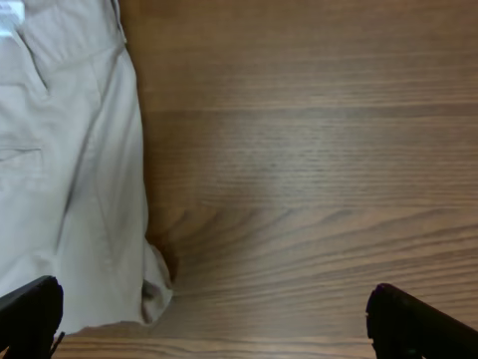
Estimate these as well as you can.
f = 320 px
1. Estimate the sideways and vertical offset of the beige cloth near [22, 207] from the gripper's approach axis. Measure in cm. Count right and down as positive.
[-18.1, 8.3]
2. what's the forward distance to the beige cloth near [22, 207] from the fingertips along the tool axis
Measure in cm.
18.6
